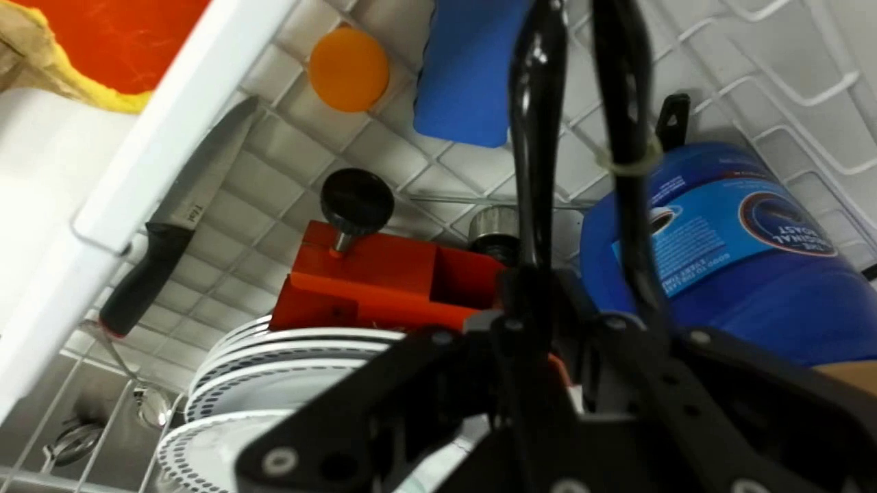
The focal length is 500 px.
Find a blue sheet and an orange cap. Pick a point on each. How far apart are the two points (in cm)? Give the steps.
Blue sheet: pixel (473, 76), depth: about 24.1 cm
Orange cap: pixel (349, 68), depth: about 25.2 cm
Offset across the image: about 6.2 cm
Depth offset = 25.2 - 24.1 = 1.1 cm
Straight-line distance = sqrt(offset across the image^2 + depth offset^2) = sqrt(6.2^2 + 1.1^2) = 6.3 cm
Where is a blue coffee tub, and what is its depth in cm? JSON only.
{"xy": [719, 274], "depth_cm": 22.1}
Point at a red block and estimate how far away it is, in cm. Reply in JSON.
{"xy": [384, 274], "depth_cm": 28.9}
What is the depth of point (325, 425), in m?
0.090
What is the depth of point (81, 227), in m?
0.167
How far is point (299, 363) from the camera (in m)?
0.289
